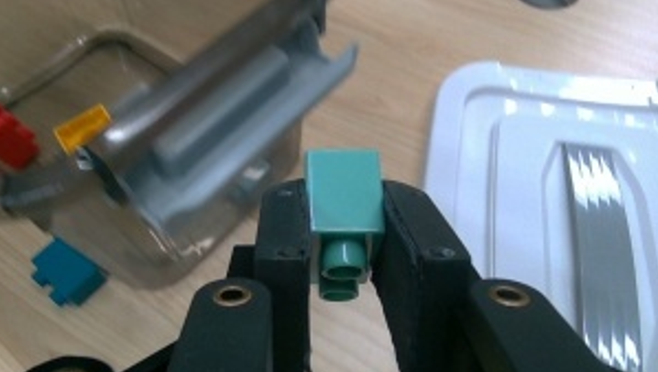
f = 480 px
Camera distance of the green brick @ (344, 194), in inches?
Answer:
approx. 3.5 inches
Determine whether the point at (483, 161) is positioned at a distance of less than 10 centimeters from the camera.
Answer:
no
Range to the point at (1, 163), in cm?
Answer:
approx. 26.3 centimeters
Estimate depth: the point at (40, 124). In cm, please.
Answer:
approx. 29.6 centimeters
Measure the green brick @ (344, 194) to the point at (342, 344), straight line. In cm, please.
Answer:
approx. 15.2 centimeters
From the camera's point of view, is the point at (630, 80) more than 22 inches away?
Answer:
no
